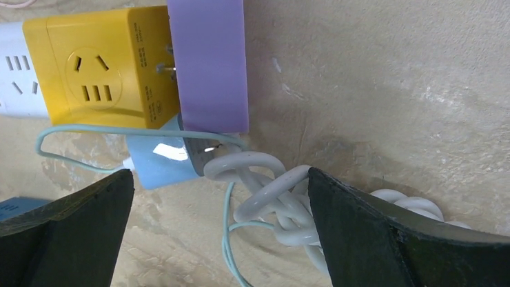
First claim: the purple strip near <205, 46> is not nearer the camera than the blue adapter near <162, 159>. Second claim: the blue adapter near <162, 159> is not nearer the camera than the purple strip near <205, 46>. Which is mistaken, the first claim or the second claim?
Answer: The first claim.
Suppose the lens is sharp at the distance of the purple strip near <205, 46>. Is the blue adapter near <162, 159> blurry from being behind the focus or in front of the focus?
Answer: Behind the focus.
